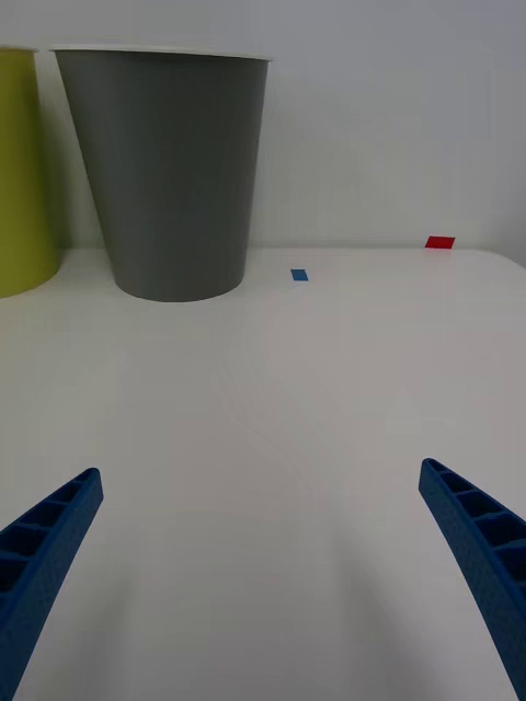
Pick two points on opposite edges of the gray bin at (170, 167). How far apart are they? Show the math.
True size: about 22.8 cm
Edges: (143, 297), (161, 51)
Size in the image = sqrt((161 - 143)^2 + (297 - 51)^2) = 247 px
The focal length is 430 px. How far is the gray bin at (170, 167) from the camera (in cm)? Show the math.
Distance = focal length * true size / size in the image = 430 * 22.8 / 247 = 39.7 cm
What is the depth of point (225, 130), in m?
0.385
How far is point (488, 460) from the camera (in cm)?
28.9
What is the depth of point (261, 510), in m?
0.248
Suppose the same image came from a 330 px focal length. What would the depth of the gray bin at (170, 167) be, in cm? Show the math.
Distance = focal length * true size / size in the image = 330 * 22.8 / 247 = 30.5 cm
